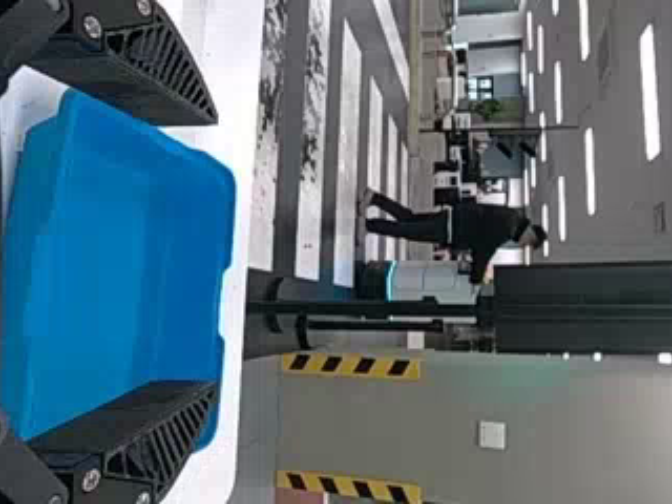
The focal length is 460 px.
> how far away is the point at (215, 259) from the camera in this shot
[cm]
It's about 56.3 cm away.
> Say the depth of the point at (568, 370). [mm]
Estimated at 2190 mm.
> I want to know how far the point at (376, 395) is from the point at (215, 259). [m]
It comes to 2.055 m.
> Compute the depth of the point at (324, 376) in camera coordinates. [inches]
It's 100.1 in away.
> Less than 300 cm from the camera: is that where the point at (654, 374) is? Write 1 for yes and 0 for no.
1
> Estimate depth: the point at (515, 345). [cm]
Around 167.2 cm.
